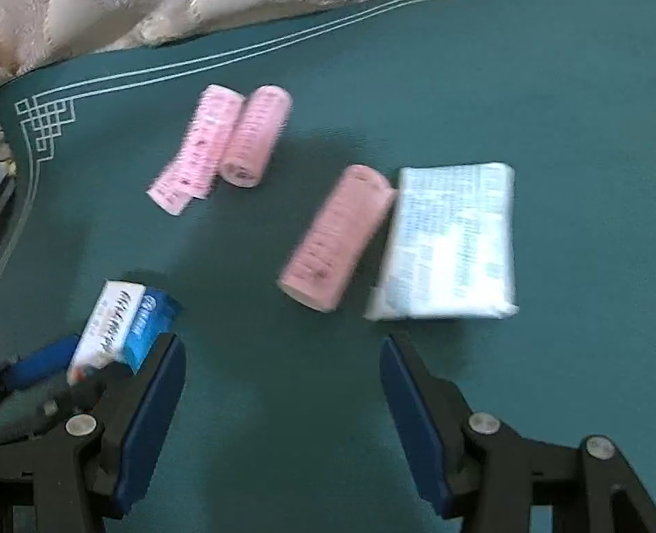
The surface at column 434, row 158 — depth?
The camera is 22.0cm from the surface at column 434, row 158.

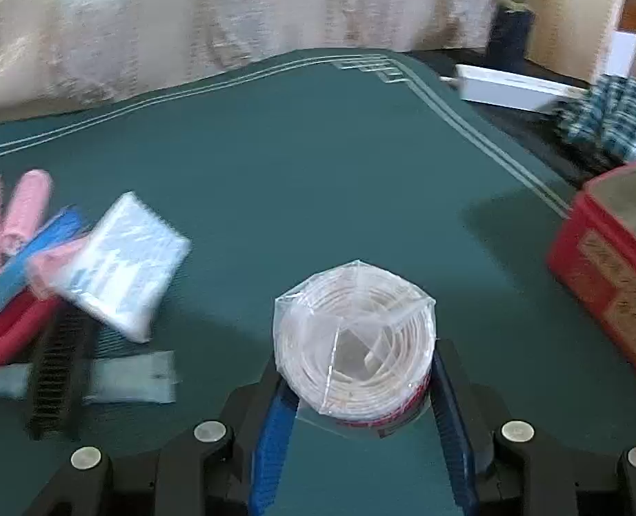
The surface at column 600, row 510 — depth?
The camera is 5.7cm from the surface at column 600, row 510.

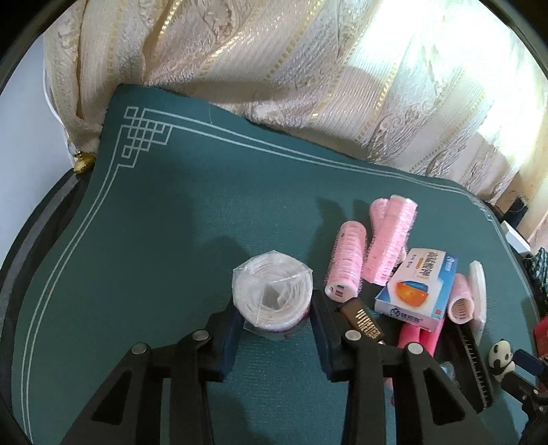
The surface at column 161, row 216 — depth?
The camera is 18.6cm from the surface at column 161, row 216.

